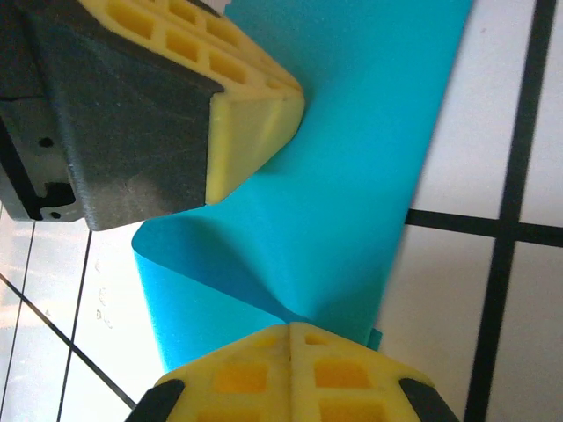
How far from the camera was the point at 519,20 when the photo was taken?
0.077 metres

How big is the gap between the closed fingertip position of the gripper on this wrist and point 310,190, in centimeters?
4.4

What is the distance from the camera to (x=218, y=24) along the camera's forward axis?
10.1cm

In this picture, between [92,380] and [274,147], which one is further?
[92,380]

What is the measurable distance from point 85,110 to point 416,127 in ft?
0.252

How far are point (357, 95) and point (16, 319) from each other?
0.996 ft

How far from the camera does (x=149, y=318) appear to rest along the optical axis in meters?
0.153

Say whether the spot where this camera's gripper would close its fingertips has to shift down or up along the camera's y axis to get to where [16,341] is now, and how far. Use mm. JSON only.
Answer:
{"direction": "down", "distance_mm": 62}

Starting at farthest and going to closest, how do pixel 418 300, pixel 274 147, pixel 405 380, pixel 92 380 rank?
pixel 92 380
pixel 274 147
pixel 418 300
pixel 405 380

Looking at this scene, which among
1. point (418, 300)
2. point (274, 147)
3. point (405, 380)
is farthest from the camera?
point (274, 147)

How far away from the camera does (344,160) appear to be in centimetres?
10.0

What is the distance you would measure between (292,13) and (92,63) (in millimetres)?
77

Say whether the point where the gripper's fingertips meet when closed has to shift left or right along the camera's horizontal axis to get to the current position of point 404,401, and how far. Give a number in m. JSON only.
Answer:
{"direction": "right", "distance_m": 0.018}

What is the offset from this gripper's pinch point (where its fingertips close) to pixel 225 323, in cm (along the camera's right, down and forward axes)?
(-2.1, 0.2, 2.4)

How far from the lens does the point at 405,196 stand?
0.088 meters

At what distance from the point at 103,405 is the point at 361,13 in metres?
0.202

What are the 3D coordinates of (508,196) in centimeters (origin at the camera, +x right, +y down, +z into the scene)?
(4.9, -0.4, 7.4)

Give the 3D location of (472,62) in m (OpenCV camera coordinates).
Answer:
(0.045, -0.036, 0.082)

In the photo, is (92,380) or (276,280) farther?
(92,380)

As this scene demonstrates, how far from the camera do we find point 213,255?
0.414 ft

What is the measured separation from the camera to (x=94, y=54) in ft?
0.210

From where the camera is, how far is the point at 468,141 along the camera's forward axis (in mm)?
80

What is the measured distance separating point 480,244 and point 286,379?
5.1 cm

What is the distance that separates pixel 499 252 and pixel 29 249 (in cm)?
30.7

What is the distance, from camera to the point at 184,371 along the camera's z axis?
67 mm

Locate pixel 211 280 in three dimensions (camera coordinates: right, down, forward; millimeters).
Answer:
(-25, 24, 124)
